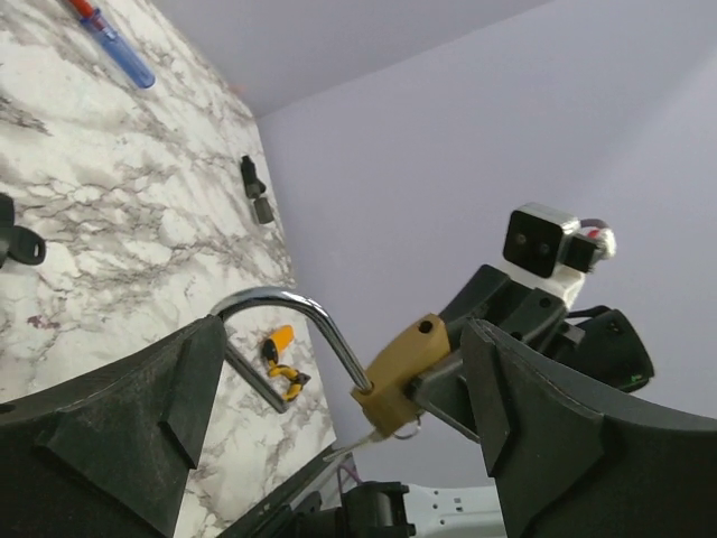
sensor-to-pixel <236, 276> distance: 640 millimetres
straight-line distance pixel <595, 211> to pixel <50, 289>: 842 millimetres
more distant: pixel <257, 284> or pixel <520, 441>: Pixel <257, 284>
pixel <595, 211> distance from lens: 818 millimetres
